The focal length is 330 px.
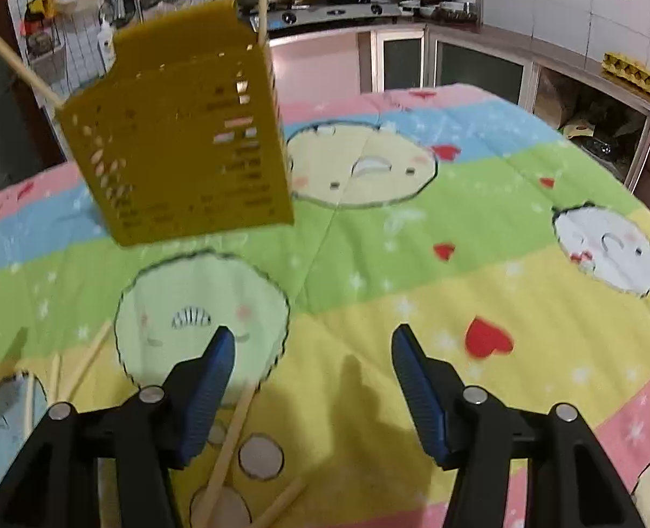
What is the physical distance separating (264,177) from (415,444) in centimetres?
18.1

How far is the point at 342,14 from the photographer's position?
40.22 inches

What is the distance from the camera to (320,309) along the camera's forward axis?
185mm

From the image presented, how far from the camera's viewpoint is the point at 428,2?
140.4 centimetres

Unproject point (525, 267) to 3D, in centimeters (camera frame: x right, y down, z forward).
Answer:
(12.5, 0.4, 18.1)

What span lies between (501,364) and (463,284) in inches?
2.10

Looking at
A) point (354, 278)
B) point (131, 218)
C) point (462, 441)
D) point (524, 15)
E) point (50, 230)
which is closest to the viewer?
point (462, 441)

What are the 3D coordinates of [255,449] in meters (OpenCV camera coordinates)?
(-0.031, 0.086, 0.134)

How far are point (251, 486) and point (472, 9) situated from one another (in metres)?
2.042

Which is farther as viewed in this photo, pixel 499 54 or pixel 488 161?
pixel 499 54

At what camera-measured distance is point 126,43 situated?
18.5 centimetres

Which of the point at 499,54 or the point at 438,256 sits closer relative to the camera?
the point at 438,256

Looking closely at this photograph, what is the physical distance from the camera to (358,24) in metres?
1.058

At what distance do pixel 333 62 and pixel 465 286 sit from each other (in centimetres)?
125.5

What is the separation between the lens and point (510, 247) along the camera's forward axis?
0.634 ft

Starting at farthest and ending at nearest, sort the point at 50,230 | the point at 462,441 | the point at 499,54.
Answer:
the point at 499,54 → the point at 50,230 → the point at 462,441

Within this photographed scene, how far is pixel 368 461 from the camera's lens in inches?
5.00

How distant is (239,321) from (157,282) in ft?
0.233

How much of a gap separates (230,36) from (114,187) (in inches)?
5.65

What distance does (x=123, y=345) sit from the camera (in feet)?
0.561

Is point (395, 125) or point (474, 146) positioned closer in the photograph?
point (474, 146)

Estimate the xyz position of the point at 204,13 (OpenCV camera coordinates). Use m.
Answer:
(-0.089, -0.187, 0.185)

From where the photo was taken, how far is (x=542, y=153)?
259 millimetres
